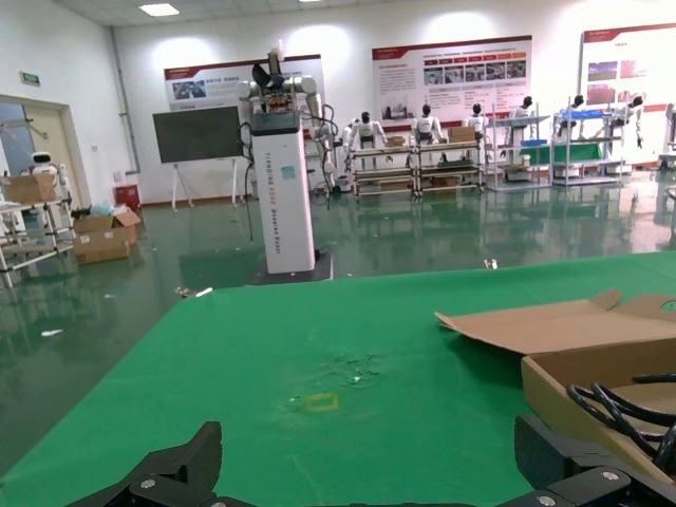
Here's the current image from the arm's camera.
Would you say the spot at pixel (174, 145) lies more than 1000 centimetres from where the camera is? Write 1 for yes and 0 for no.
0
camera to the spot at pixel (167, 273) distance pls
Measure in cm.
Roughly 365.1 centimetres.
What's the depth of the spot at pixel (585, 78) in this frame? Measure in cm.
Around 621.5 centimetres.
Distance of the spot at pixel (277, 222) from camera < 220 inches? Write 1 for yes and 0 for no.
1
